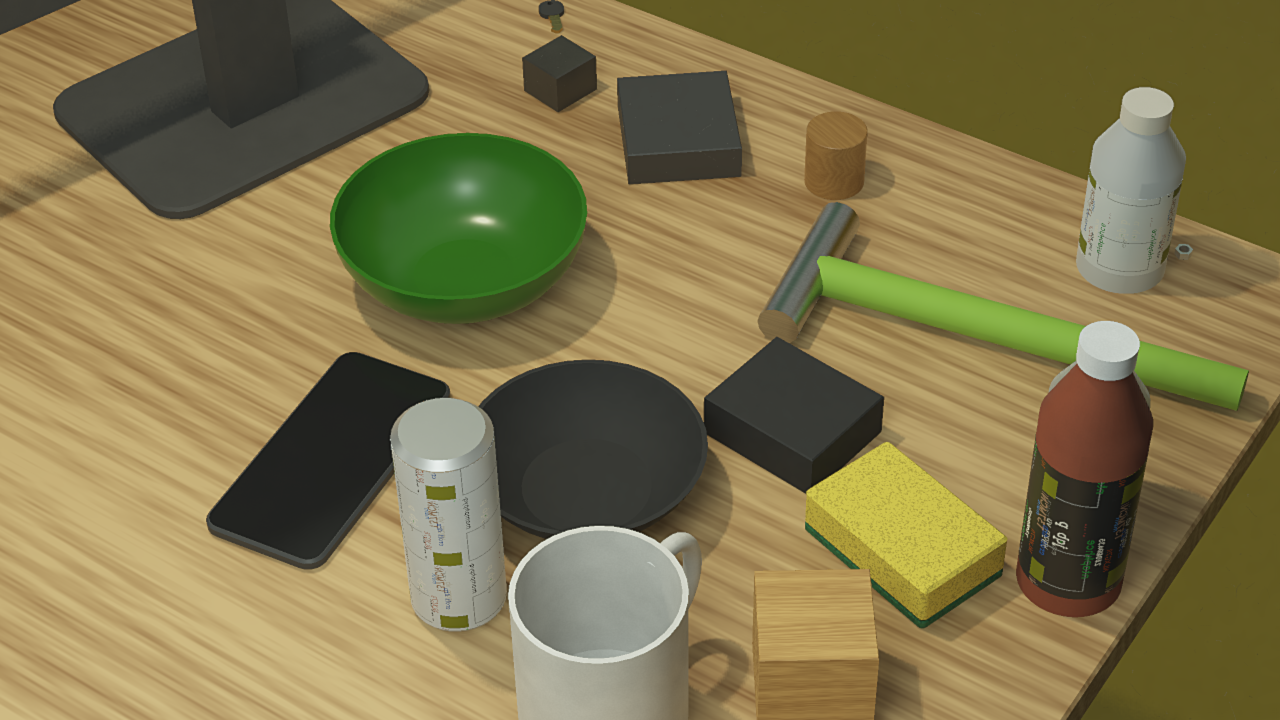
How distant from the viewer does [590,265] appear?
4.910ft

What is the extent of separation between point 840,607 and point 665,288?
0.331m

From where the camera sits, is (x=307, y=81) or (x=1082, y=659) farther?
(x=307, y=81)

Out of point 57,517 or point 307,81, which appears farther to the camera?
point 307,81

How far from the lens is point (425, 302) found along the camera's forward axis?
4.596 feet

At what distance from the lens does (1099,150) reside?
142.4 centimetres

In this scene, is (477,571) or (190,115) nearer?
(477,571)

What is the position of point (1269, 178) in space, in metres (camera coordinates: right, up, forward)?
(0.798, 0.230, 2.979)

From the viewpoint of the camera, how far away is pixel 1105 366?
3.841 feet

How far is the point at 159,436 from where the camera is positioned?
1.392 m

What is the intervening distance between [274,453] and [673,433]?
0.764 ft

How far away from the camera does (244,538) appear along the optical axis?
132.1 centimetres

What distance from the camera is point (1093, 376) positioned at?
1.178m

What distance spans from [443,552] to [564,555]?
69 millimetres

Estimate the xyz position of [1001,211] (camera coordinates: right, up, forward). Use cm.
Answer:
(23.5, 9.7, 152.9)

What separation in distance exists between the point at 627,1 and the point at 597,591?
2.137 m

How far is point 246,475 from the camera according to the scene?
135.6cm
